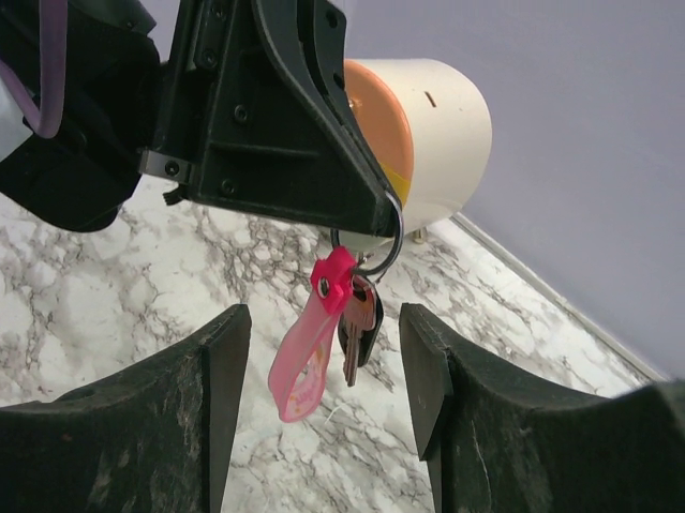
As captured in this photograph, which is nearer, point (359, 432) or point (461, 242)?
point (359, 432)

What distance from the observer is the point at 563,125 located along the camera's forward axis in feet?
1.973

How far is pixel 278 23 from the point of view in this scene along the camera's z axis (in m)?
0.159

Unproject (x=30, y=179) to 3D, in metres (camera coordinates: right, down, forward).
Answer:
(-0.176, -0.044, 0.236)

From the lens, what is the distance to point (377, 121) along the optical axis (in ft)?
1.570

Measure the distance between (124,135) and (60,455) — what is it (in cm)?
23.2

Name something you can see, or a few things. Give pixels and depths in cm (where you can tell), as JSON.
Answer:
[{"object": "keys", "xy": [361, 318], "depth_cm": 16.0}, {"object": "keyring", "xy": [399, 245]}, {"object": "bright pink strap tag", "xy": [304, 353], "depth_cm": 17.1}]

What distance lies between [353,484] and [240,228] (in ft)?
1.238

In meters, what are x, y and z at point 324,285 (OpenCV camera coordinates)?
(-0.007, 0.010, 0.153)

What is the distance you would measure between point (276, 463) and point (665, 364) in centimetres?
55.6

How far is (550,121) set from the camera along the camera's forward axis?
2.009ft

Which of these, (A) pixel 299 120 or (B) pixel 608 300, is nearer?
(A) pixel 299 120

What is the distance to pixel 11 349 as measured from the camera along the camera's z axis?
41.9 cm

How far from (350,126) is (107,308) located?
16.96 inches

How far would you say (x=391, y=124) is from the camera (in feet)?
1.529

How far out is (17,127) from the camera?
0.717ft

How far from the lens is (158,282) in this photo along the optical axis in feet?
1.700

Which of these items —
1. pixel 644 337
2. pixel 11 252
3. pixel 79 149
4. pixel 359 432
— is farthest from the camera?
pixel 644 337
